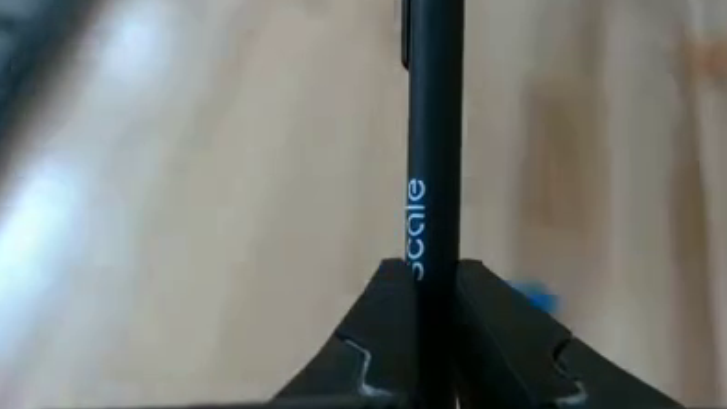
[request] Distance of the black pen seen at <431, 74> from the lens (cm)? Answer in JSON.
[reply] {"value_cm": 10.0}
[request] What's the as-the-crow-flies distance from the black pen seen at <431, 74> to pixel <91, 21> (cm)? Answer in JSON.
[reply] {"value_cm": 43.5}
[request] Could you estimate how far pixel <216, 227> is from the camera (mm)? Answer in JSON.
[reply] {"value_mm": 335}
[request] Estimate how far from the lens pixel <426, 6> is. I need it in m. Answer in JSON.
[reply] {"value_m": 0.101}
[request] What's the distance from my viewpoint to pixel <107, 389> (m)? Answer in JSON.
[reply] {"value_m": 0.300}
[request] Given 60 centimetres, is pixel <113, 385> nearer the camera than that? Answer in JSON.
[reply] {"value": true}
